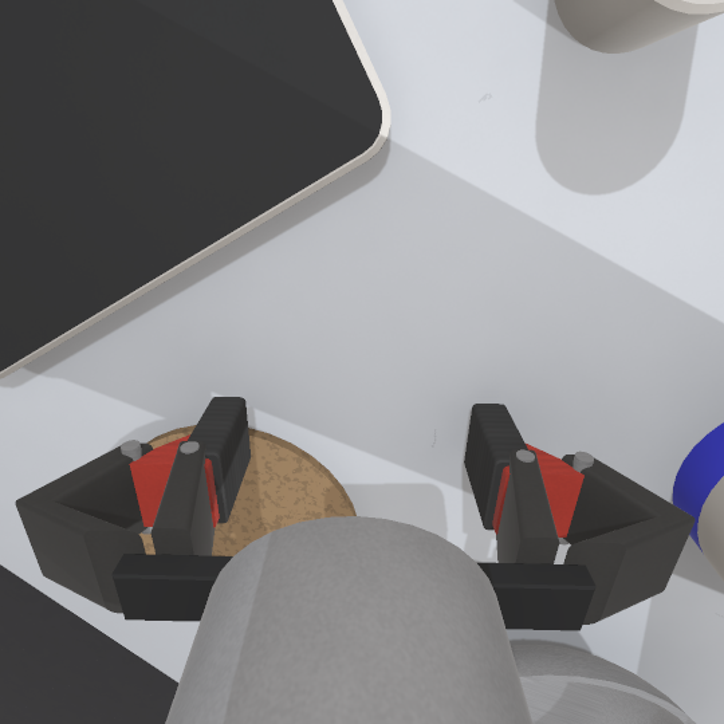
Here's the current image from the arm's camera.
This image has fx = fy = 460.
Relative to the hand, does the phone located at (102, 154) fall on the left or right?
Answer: left
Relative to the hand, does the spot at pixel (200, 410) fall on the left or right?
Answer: left
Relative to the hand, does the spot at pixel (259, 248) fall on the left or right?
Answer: left
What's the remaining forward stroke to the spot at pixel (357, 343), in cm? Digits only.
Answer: 0.6
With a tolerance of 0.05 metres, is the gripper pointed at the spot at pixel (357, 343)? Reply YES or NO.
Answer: YES
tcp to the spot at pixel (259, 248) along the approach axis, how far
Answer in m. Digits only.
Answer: 0.009
